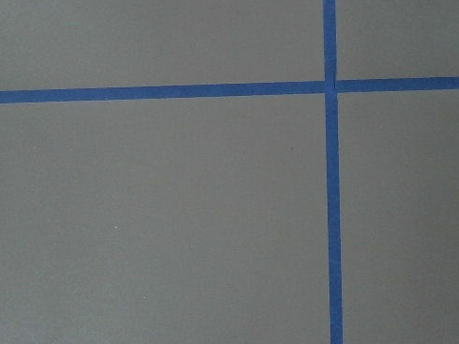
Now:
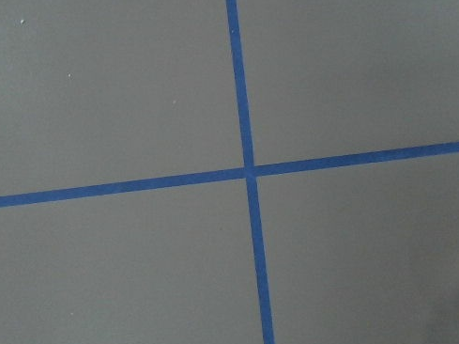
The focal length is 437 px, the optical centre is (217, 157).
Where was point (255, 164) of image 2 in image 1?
[337, 79]
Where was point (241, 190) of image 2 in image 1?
[319, 106]
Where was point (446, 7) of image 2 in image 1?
out of view
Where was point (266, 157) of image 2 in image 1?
[350, 73]
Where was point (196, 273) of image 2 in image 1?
[259, 195]
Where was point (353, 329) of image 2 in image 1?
[428, 270]
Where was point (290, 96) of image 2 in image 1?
[386, 2]
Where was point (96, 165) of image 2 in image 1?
[154, 64]
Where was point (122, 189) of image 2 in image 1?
[182, 93]
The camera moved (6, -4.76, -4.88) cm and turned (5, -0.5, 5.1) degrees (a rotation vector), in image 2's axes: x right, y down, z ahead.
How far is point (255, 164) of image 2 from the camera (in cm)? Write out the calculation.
In image 1: (337, 79)
Lens distortion: small
With the camera's turn undone = (337, 79) rotated by (-5, 0.5, -5.1) degrees = (334, 107)
Parallax in x = 334 − 255 = 79 px
Pixels from centre = 334 − 217 = 117 px
Depth = (focal length × move right − pixels from centre × move ahead) ÷ parallax = (437 × 6 − 117 × (-4.88)) ÷ 79 = (2622 − (-570.96)) ÷ 79 = 3192.96 ÷ 79 = 40.4 cm
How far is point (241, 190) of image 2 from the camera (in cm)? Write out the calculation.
In image 1: (319, 106)
Lens distortion: small
With the camera's turn undone = (319, 106) rotated by (-5, 0.5, -5.1) degrees = (319, 135)
Parallax in x = 319 − 241 = 78 px
Pixels from centre = 319 − 217 = 102 px
Depth = (focal length × move right − pixels from centre × move ahead) ÷ parallax = (437 × 6 − 102 × (-4.88)) ÷ 78 = (2622 − (-497.76)) ÷ 78 = 3119.76 ÷ 78 = 40.0 cm
